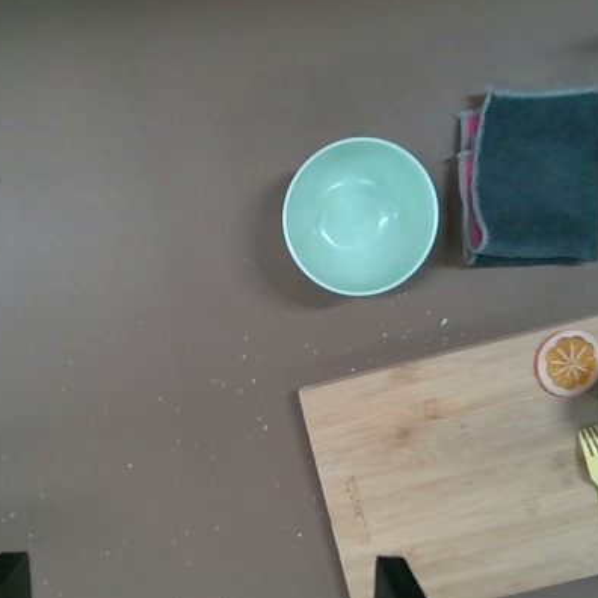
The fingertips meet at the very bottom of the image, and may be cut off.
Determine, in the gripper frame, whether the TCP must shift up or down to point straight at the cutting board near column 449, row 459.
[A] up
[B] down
B

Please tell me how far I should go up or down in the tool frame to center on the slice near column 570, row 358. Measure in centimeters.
2.0 centimeters up.

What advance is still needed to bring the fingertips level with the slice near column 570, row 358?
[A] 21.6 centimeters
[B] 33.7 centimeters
B

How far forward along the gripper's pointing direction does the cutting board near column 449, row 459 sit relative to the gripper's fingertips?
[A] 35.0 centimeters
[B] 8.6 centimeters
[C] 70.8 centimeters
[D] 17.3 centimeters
A

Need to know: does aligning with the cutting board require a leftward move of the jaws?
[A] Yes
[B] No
B

